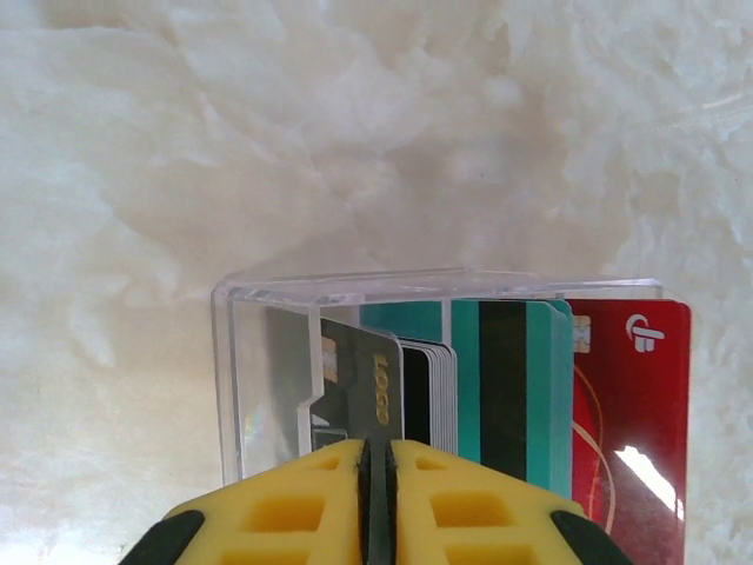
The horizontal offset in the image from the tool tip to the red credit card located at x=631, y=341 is 2.7 inches right.
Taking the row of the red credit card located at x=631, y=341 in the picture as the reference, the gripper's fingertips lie below it.
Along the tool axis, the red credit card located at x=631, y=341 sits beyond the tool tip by 1.5 inches.
